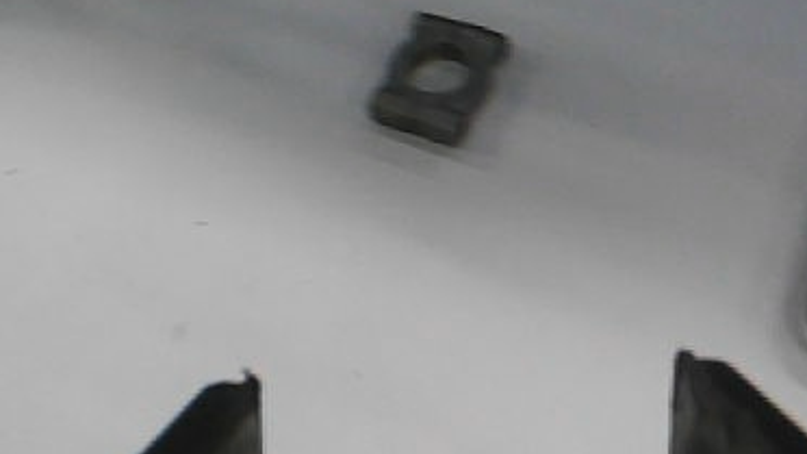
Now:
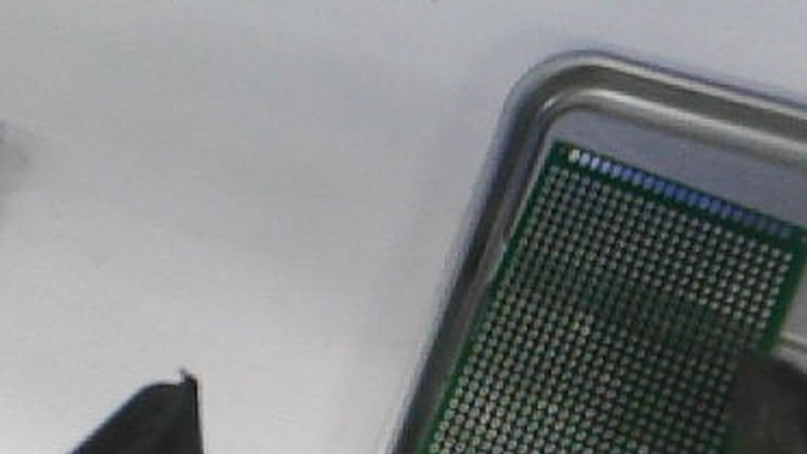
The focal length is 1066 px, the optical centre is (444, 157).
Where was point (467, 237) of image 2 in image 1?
out of view
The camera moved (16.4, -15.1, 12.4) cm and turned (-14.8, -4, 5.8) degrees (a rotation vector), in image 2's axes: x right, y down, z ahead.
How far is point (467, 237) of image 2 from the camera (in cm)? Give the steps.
Match in image 1: out of view, so can't triangulate
Estimated depth ≈ 23.9 cm
